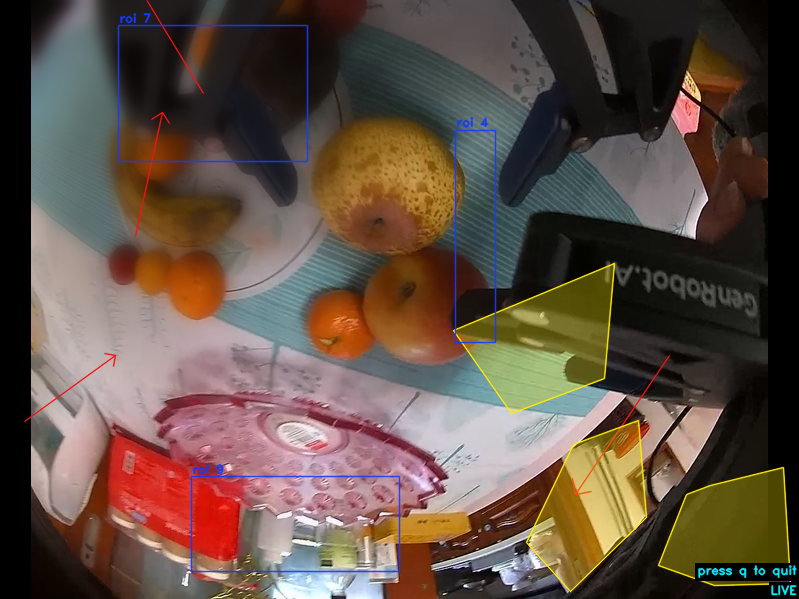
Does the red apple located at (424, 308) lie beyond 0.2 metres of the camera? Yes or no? No
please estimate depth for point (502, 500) Roughly 1.063 metres.
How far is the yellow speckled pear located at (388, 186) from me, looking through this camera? It's about 0.105 metres away.
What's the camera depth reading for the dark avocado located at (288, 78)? Maybe 0.093 metres.
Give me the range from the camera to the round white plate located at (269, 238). The depth is 0.168 metres.
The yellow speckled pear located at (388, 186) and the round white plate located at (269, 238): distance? I'd say 0.102 metres.
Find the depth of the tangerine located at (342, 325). About 0.160 metres.
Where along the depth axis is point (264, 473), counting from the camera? I'd estimate 0.257 metres.
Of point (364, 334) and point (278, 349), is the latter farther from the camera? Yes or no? Yes
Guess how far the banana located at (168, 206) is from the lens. I'd estimate 0.126 metres.
